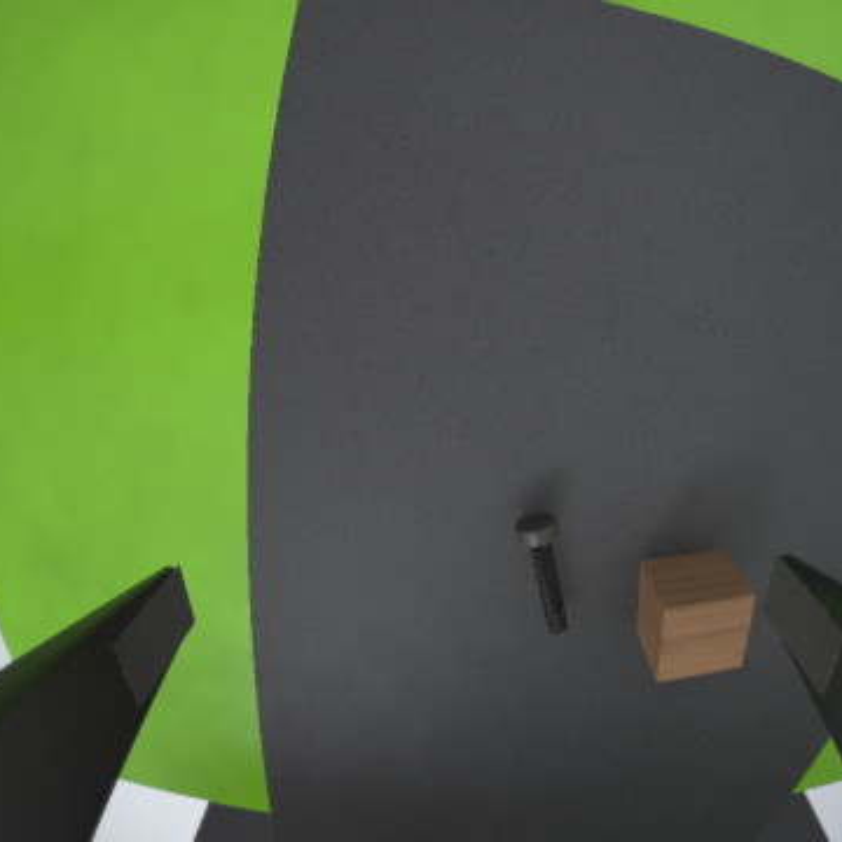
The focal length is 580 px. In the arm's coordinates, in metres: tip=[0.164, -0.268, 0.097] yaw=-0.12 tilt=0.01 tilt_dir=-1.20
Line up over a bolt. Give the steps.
Bolt: at (539, 536)
Spot straight below the gripper: (473, 388)
Gap right in the image ≈ 0.027 m
Gap up in the image ≈ -0.059 m
Image right, in the arm's axes = (cos(yaw), sin(yaw)) = (cos(-0.12), sin(-0.12)) = (0.993, -0.120)
Image up, in the arm's axes = (-sin(yaw), cos(yaw)) = (0.120, 0.993)
Move = gap right × image right + gap up × image up = 0.027 × (0.993, -0.120) + (-0.059) × (0.120, 0.993) = (0.020, -0.062) m
Target = tip + move = (0.164, -0.268) + (0.020, -0.062) = (0.184, -0.330) m
Distance to move = √(0.020² + (-0.062)²) = 0.065 m
Lined up before the move (within 0.02 m)? 0.065 ≥ 0.02, so no
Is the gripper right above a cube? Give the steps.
Cube: at (693, 613)
Spot straight below the gripper: (473, 388)
Gap right in the image ≈ 0.092 m
Gap up in the image ≈ -0.088 m
Image right, in the arm's axes = (cos(yaw), sin(yaw)) = (cos(-0.12), sin(-0.12)) = (0.993, -0.120)
Image up, in the arm's axes = (-sin(yaw), cos(yaw)) = (0.120, 0.993)
Move = gap right × image right + gap up × image up = 0.092 × (0.993, -0.120) + (-0.088) × (0.120, 0.993) = (0.081, -0.098) m
Target = tip + move = (0.164, -0.268) + (0.081, -0.098) = (0.245, -0.366) m
Distance to move = √(0.081² + (-0.098)²) = 0.127 m
Lined up (within 0.02 m)? 0.127 ≥ 0.02, so no
